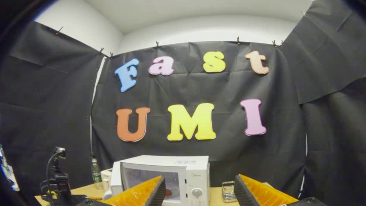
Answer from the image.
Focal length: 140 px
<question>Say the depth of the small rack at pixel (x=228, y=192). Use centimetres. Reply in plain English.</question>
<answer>It's about 56 centimetres away.</answer>
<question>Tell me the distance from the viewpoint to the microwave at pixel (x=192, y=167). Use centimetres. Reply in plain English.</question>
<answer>Roughly 47 centimetres from the viewpoint.</answer>
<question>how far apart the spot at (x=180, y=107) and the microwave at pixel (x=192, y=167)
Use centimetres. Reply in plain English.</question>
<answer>Looks like 67 centimetres.</answer>
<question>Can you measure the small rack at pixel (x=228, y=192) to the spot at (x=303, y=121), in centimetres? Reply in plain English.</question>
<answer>Somewhere around 82 centimetres.</answer>
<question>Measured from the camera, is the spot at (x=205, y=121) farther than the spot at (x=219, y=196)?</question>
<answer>Yes.</answer>
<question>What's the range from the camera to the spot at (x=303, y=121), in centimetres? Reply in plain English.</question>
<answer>75 centimetres or so.</answer>
